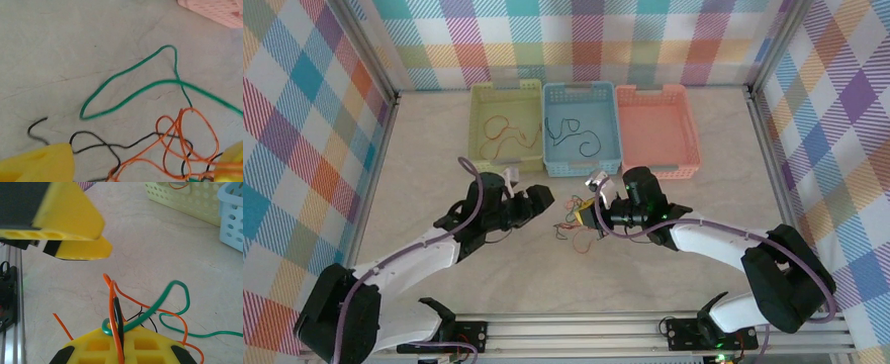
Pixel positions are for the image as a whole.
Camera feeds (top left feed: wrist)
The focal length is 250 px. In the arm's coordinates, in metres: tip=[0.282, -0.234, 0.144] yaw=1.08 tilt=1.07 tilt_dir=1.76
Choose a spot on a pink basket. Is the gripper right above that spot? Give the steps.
Pink basket: at (239, 1)
Going straight down, the gripper lands at: (2, 129)
Error right in the picture ~ 0.204 m
Error up in the picture ~ 0.127 m
Picture right, in the arm's axes = (cos(yaw), sin(yaw)) = (cos(1.08), sin(1.08)) = (0.471, 0.882)
Picture up, in the arm's axes = (-sin(yaw), cos(yaw)) = (-0.882, 0.471)
Move = error right * picture right + error up * picture up = 0.204 * (0.471, 0.882) + 0.127 * (-0.882, 0.471) = (-0.016, 0.240) m
Target = tip + move = (0.282, -0.234) + (-0.016, 0.240) = (0.266, 0.006) m
Length of the move = sqrt((-0.016)**2 + 0.240**2) = 0.241 m
Lined up (within 0.02 m)? 0.241 >= 0.02, so no
